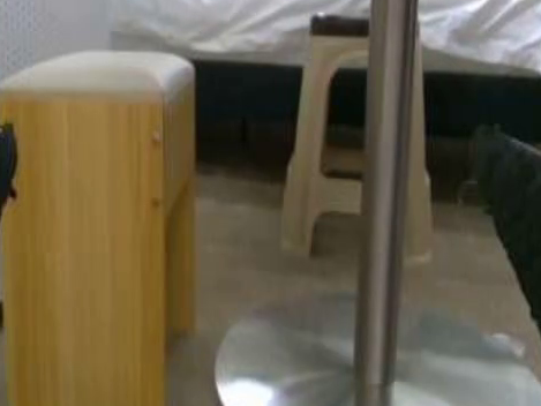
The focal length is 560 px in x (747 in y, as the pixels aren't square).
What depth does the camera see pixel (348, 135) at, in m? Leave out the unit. 1.78
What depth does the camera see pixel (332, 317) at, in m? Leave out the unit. 1.21
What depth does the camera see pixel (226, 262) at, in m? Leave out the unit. 1.44
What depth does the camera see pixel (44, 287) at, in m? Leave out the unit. 0.77
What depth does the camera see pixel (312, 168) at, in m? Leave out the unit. 1.49
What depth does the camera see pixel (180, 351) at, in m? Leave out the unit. 1.07
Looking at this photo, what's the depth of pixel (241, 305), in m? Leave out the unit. 1.24
